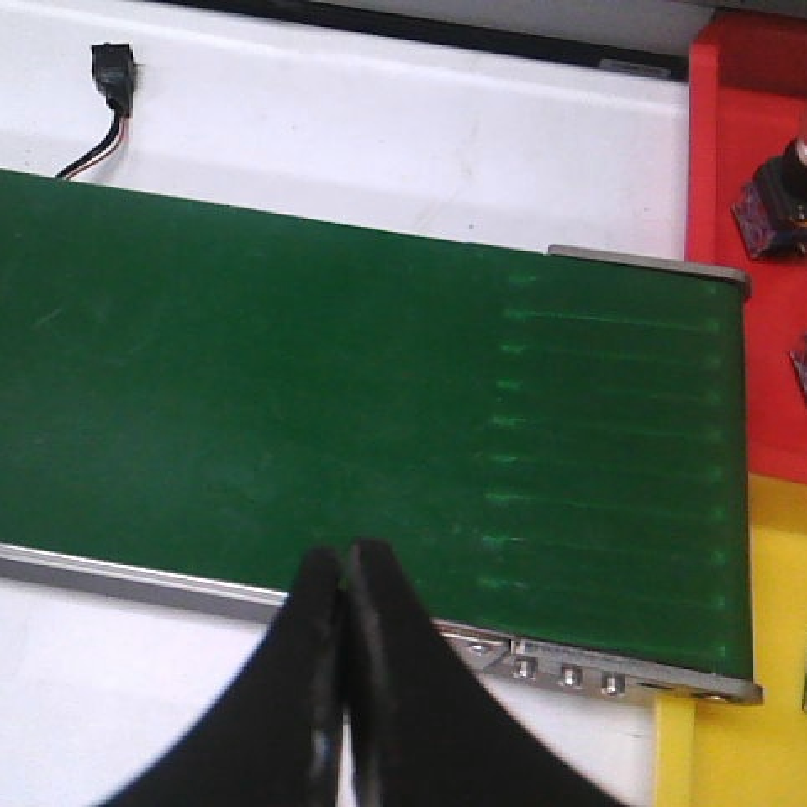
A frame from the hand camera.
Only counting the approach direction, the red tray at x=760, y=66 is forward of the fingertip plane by 36.9 cm.
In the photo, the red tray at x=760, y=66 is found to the right of the gripper.
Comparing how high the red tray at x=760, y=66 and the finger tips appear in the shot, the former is higher.
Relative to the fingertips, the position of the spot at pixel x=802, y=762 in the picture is lower.
